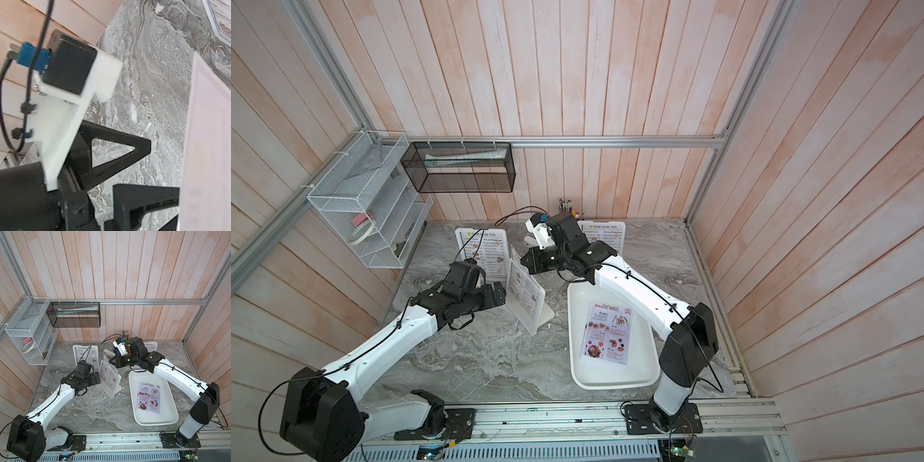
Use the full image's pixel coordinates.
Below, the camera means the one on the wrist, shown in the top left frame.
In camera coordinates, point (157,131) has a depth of 0.465 meters.
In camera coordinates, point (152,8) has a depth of 0.546 meters.
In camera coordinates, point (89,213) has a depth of 0.209 meters.
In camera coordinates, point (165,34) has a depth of 0.506 meters.
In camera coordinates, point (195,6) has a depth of 0.473 meters.
